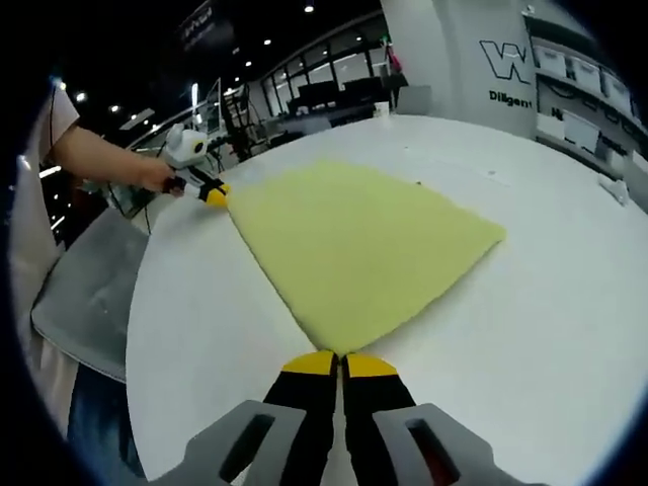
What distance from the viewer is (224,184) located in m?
0.354

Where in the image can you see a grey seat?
(86,299)

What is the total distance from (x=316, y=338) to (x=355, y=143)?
0.528 metres

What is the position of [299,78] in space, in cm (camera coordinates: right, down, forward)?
(-94.2, -446.2, 405.9)

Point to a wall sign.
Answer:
(521, 76)

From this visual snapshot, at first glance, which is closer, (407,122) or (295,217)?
(295,217)

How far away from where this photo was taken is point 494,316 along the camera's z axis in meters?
0.119

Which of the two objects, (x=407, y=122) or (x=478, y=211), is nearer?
(x=478, y=211)

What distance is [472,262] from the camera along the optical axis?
15.4 centimetres

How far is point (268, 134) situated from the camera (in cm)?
482.2

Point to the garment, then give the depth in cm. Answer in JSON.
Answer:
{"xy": [354, 243], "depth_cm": 19.9}

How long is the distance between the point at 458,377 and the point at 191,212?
544mm

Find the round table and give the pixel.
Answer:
(547, 304)

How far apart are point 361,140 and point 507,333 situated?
57.6cm

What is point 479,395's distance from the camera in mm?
85

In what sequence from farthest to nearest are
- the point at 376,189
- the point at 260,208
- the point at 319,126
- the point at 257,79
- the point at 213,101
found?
the point at 257,79 > the point at 319,126 > the point at 213,101 > the point at 260,208 > the point at 376,189

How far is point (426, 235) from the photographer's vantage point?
18.7 cm

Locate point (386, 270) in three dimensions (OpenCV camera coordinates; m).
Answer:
(0.040, 0.014, 0.166)

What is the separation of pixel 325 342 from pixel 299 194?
0.239 m

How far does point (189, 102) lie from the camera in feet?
12.985

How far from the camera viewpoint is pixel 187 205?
0.474m
